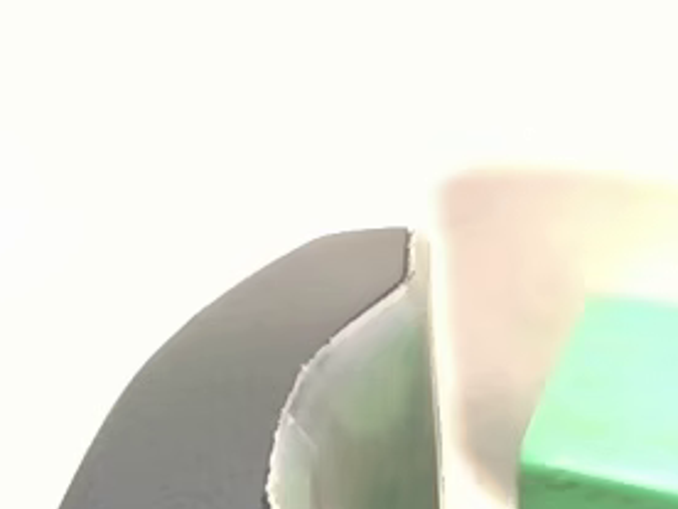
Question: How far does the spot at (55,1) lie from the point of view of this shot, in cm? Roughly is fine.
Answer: Approximately 17 cm.

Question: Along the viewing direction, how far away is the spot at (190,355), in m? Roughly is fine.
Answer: Approximately 0.09 m.

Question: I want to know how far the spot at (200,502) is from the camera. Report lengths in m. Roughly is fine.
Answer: Its depth is about 0.08 m.

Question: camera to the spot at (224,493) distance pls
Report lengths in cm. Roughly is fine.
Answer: Estimated at 8 cm.

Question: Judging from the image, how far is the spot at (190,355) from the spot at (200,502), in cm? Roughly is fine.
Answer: Estimated: 2 cm.

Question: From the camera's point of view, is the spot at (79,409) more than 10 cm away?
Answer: yep

